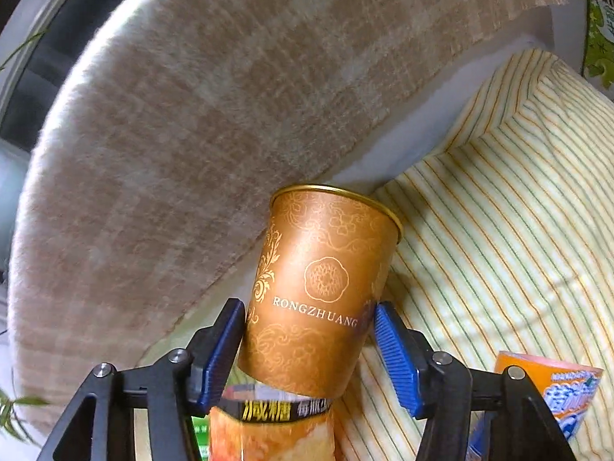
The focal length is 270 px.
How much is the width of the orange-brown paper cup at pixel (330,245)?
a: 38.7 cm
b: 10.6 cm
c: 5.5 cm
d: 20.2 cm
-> c: 5.5 cm
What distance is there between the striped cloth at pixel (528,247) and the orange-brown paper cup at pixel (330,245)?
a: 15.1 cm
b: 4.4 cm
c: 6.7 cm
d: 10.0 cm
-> d: 10.0 cm
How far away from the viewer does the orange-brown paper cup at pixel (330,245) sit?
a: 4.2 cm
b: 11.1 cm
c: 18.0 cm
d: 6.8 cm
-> b: 11.1 cm
